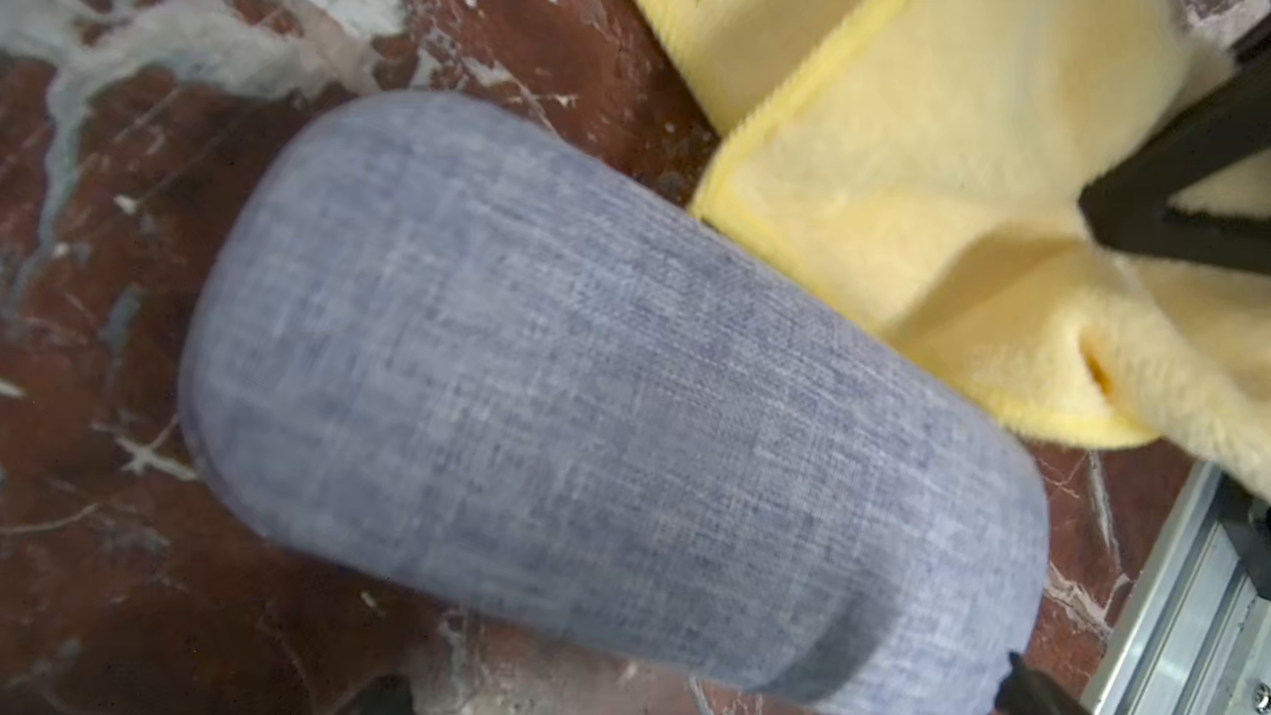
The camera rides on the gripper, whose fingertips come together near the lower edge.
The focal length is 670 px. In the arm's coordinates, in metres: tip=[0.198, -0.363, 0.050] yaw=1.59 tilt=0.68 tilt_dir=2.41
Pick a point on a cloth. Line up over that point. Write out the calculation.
Cloth: at (942, 153)
Going straight down, the gripper lands at: (697, 698)
Offset right in the image ≈ 0.049 m
Offset up in the image ≈ 0.081 m
Image right, in the arm's axes = (cos(yaw), sin(yaw)) = (cos(1.59), sin(1.59)) = (-0.019, 1.000)
Image up, in the arm's axes = (-sin(yaw), cos(yaw)) = (-1.000, -0.019)
Move = offset right · image right + offset up · image up = 0.049 · (-0.019, 1.000) + 0.081 · (-1.000, -0.019) = (-0.082, 0.047) m
New position = tip + move = (0.198, -0.363) + (-0.082, 0.047) = (0.116, -0.316) m
Length of the move = √((-0.082)² + 0.047²) = 0.095 m
Lined up to begin with (within 0.02 m)? 0.095 ≥ 0.02, so no
